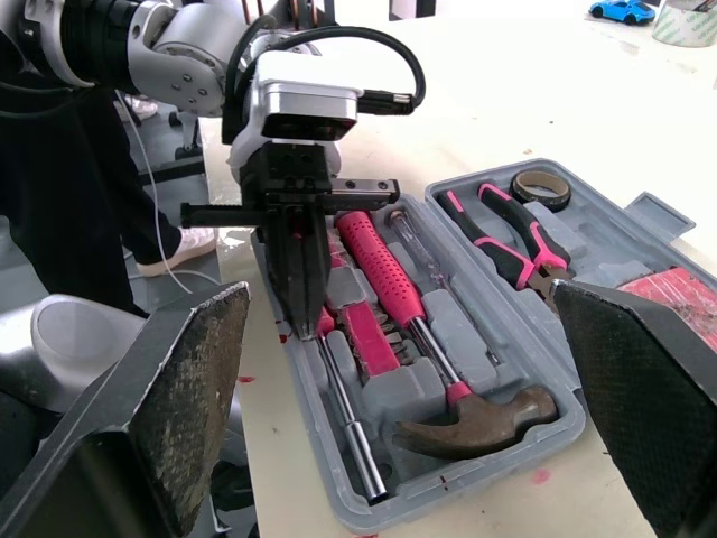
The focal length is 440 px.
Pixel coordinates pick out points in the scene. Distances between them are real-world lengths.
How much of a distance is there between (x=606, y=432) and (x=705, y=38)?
71.8 cm

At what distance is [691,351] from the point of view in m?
0.065

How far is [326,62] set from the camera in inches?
7.63

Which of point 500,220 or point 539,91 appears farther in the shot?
point 539,91

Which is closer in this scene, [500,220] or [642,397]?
[642,397]

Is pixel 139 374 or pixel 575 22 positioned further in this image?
pixel 575 22

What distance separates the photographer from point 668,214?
279 millimetres

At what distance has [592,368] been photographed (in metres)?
0.086

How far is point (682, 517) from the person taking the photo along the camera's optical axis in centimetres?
6.3

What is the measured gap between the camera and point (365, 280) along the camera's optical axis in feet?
0.865

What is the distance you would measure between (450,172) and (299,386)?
23.9 cm

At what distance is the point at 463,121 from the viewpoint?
0.436 m

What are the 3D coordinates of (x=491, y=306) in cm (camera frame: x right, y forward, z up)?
(7.3, 23.8, -2.0)

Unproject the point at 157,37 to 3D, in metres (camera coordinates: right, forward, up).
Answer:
(-0.119, 0.259, 0.139)

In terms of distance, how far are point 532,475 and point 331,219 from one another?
199 mm

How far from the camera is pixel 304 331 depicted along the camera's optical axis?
22.2 cm

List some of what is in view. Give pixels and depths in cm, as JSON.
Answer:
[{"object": "tape roll", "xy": [539, 184], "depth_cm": 33.3}, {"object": "pliers", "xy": [525, 225], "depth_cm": 28.9}, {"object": "pink-handled hammer", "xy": [428, 339], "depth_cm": 22.9}]

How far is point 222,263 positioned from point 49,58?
0.164 metres
